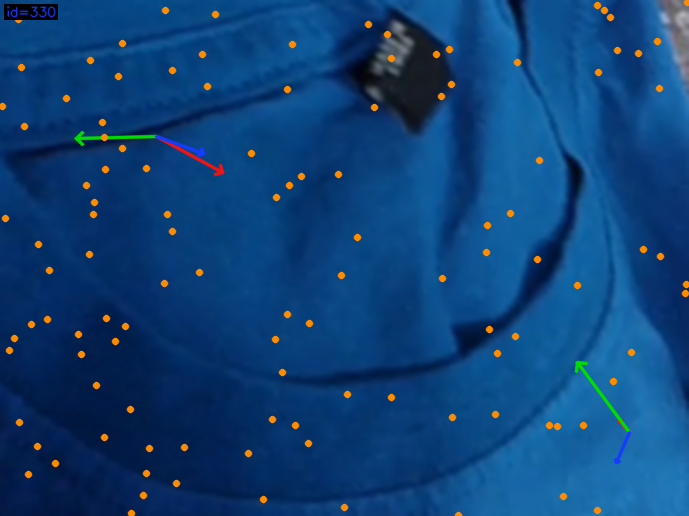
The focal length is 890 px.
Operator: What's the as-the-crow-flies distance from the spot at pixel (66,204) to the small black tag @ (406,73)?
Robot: ~6.7 centimeters
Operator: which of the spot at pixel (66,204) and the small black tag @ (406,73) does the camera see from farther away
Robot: the small black tag @ (406,73)
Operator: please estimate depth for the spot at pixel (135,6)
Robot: ~12.9 centimeters
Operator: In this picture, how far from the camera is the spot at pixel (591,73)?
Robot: ~19.4 centimeters
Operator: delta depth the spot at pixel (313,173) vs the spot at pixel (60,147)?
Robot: ~2.1 centimeters
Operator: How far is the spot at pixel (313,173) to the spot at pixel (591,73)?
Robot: ~8.6 centimeters
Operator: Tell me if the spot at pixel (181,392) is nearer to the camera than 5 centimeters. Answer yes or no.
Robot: no
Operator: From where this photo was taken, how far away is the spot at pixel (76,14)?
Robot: ~12.3 centimeters
